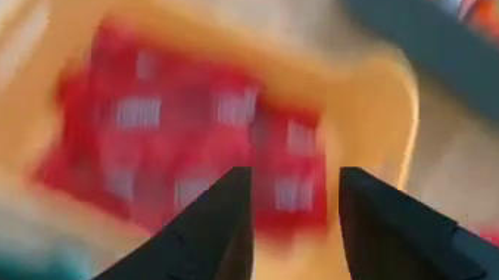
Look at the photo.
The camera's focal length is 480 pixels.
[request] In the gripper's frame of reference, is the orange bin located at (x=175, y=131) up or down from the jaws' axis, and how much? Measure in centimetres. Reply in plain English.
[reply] In the gripper frame, the vertical correction needed to align with the orange bin located at (x=175, y=131) is 5 centimetres down.
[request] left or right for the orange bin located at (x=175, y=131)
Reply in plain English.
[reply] From the hand's current position, the orange bin located at (x=175, y=131) is to the left.
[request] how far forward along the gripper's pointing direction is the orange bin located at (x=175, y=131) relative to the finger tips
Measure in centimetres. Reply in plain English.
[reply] Moving straight along its axis, the tool tip reaches the level of the orange bin located at (x=175, y=131) after 16 centimetres.
